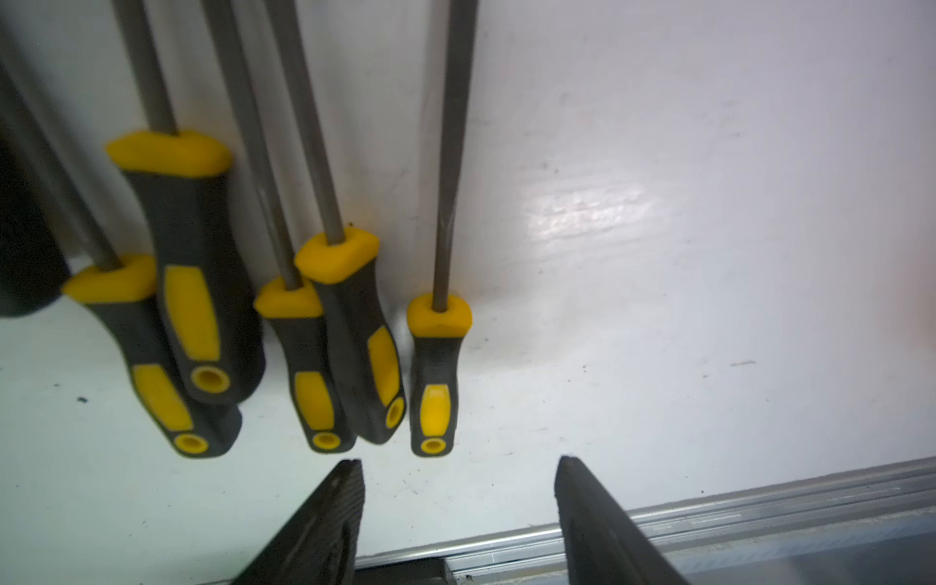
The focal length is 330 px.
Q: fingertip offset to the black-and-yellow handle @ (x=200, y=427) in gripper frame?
72 mm left / 16 mm up / 2 mm forward
